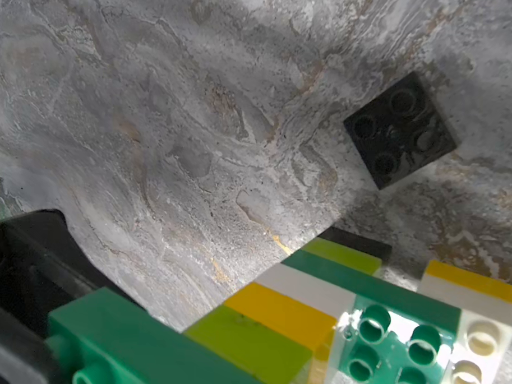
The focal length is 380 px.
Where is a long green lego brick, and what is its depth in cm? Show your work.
Location: (401, 332)
Opposite edges: (343, 371), (378, 279)
Size in the image = sqrt((378 - 343)**2 + (371 - 279)**2) = 98 px
Real size ~ 3.4 cm
Distance from the camera = focal length * real size / size in the image = 380 * 3.4 / 98 = 13.2 cm
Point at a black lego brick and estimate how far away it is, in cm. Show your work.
Location: (397, 129)
Opposite edges: (378, 96), (418, 168)
Size in the image = sqrt((418 - 378)**2 + (168 - 96)**2) = 82 px
Real size ~ 3.1 cm
Distance from the camera = focal length * real size / size in the image = 380 * 3.1 / 82 = 14.4 cm
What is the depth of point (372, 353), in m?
0.135
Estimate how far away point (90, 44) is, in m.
0.260
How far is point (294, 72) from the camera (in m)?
0.186
